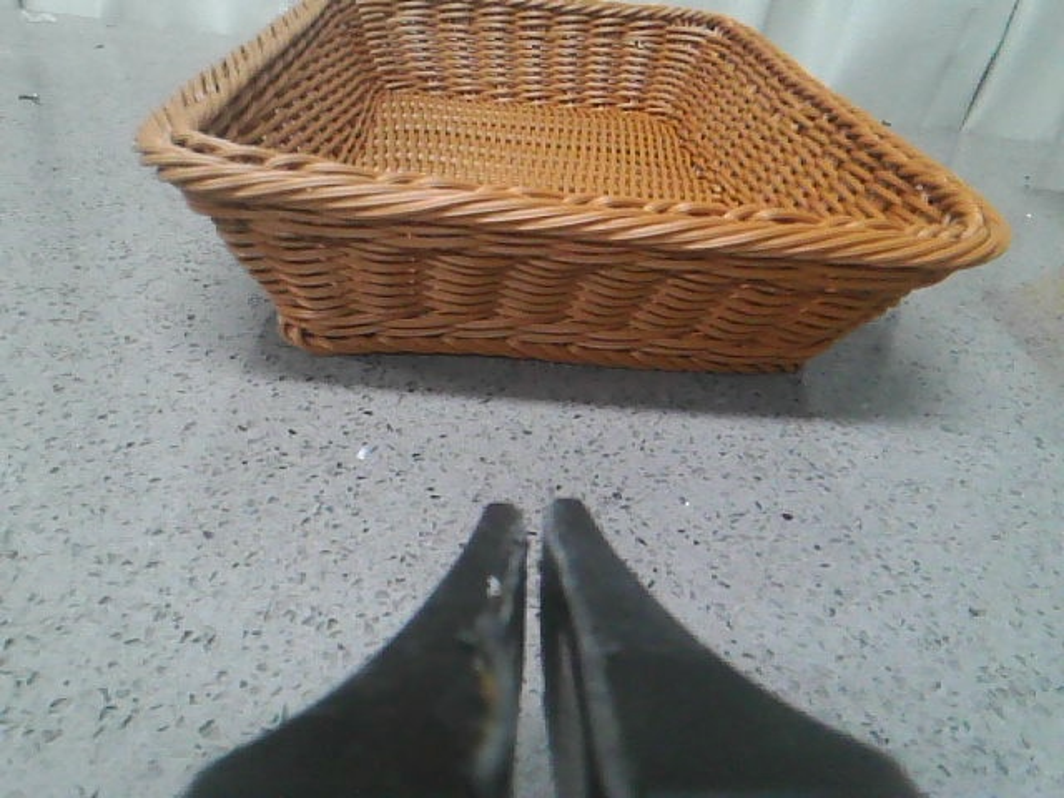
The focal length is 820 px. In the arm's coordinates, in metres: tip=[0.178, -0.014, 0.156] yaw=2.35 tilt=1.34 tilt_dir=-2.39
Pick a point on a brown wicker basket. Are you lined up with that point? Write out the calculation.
Brown wicker basket: at (567, 290)
Where the gripper would land if lowered straight down: (484, 796)
Offset right in the image ~ 0.014 m
Offset up in the image ~ 0.129 m
Image right, in the arm's axes = (cos(yaw), sin(yaw)) = (cos(2.35), sin(2.35)) = (-0.703, 0.711)
Image up, in the arm's axes = (-sin(yaw), cos(yaw)) = (-0.711, -0.703)
Move = offset right * image right + offset up * image up = 0.014 * (-0.703, 0.711) + 0.129 * (-0.711, -0.703) = (-0.102, -0.081) m
Goal = tip + move = (0.178, -0.014) + (-0.102, -0.081) = (0.076, -0.095) m
Length of the move = sqrt((-0.102)**2 + (-0.081)**2) = 0.130 m
Lined up (within 0.02 m)? 0.130 >= 0.02, so no
